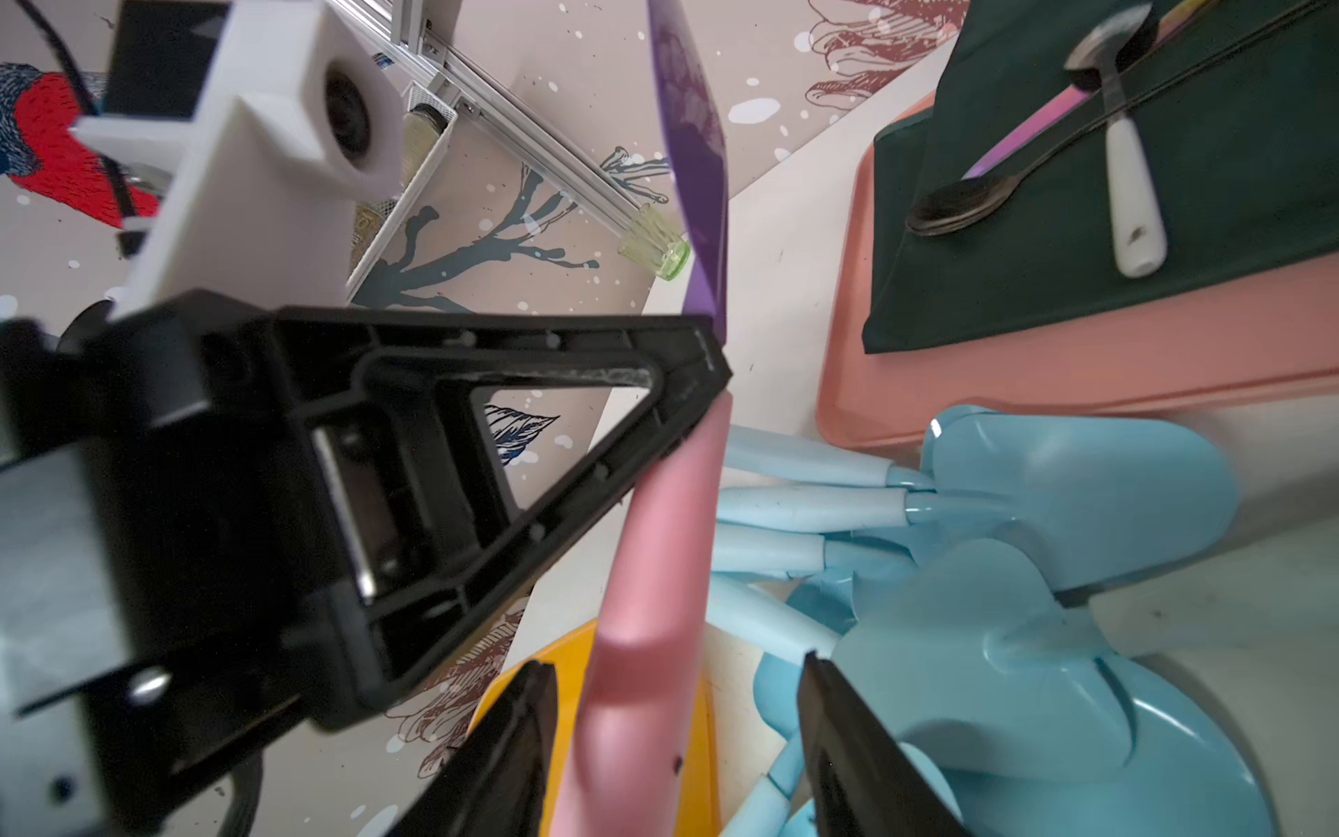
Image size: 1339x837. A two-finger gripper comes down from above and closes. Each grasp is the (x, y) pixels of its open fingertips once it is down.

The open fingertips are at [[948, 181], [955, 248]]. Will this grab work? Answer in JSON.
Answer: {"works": true}

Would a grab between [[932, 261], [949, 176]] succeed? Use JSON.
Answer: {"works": true}

